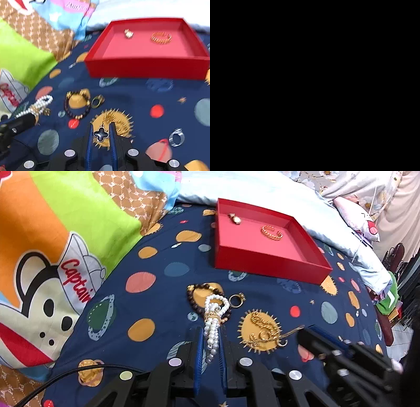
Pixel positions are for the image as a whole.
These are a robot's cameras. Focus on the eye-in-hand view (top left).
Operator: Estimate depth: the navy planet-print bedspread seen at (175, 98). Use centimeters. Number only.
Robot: 19.6
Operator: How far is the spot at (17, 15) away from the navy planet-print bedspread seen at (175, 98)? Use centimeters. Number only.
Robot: 53.4
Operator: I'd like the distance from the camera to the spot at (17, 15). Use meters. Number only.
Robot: 0.354
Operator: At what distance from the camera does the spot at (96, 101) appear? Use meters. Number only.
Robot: 0.239
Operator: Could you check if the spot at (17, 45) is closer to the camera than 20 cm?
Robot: no
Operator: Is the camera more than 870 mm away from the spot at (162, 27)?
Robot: no
